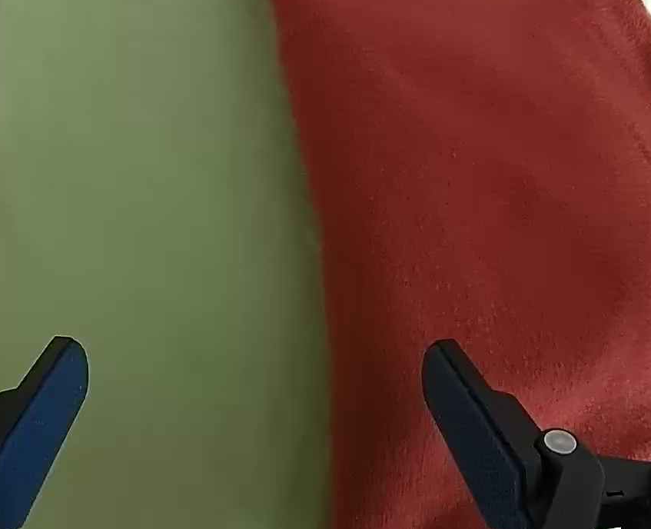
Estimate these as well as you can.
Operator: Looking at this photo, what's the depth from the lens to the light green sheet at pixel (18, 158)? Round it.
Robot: 20 cm
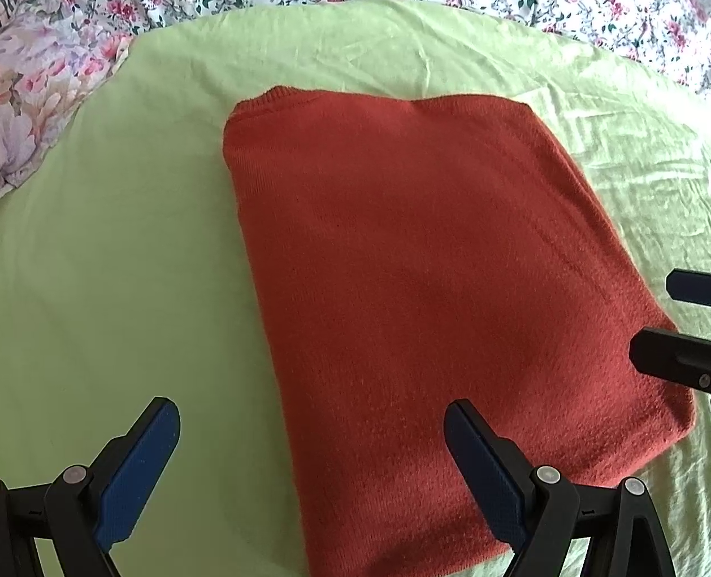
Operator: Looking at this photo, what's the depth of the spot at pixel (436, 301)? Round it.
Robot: 17 cm
